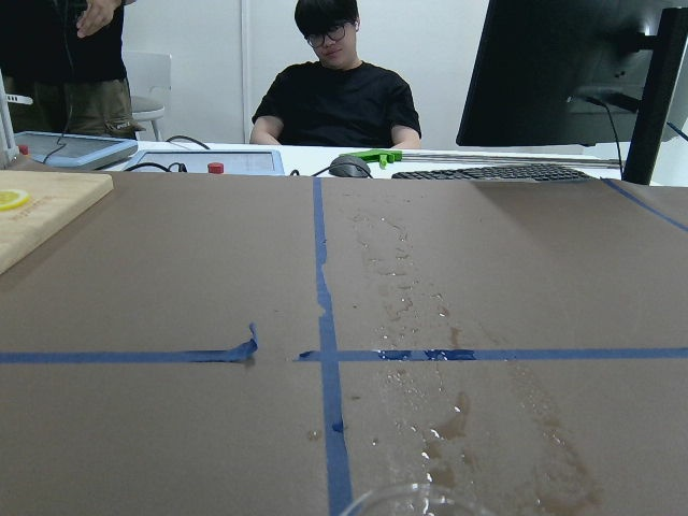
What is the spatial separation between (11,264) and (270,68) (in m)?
2.201

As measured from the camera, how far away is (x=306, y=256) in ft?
1.390

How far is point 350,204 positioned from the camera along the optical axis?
559mm

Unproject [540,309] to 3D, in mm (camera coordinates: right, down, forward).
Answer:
(141, 38, 361)

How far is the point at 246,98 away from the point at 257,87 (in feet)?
0.242

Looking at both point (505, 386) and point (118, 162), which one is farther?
point (118, 162)

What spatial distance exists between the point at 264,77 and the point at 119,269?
219.7cm

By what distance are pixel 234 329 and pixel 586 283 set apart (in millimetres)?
282

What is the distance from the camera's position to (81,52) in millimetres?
1418

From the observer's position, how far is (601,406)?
0.868ft

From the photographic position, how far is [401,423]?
24.7 centimetres

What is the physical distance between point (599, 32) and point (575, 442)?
2.203ft

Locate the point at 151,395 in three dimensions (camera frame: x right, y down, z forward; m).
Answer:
(-0.100, 0.072, 0.256)

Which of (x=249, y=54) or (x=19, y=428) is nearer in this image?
(x=19, y=428)

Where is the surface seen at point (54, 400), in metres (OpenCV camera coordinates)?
(-0.146, 0.072, 0.248)

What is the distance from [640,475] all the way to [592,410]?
1.70 inches

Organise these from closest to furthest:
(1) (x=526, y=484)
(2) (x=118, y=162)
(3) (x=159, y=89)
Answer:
(1) (x=526, y=484)
(2) (x=118, y=162)
(3) (x=159, y=89)

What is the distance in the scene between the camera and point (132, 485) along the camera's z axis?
0.675 feet

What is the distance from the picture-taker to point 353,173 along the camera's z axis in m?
1.028

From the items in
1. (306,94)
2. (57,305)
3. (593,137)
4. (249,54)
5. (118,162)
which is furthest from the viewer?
(249,54)

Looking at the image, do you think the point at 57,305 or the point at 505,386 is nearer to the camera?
the point at 505,386

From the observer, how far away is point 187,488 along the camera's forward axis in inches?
8.09

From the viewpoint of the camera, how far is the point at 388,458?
0.226 meters
